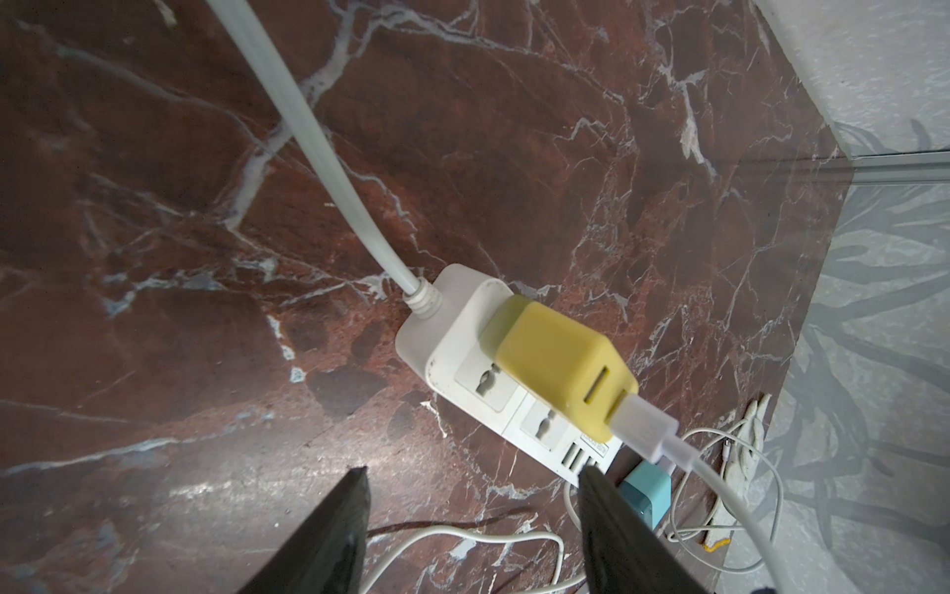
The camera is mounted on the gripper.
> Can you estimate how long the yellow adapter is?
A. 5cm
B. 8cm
A. 5cm
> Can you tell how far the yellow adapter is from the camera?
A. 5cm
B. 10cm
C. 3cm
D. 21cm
B. 10cm
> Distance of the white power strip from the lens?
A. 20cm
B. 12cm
B. 12cm
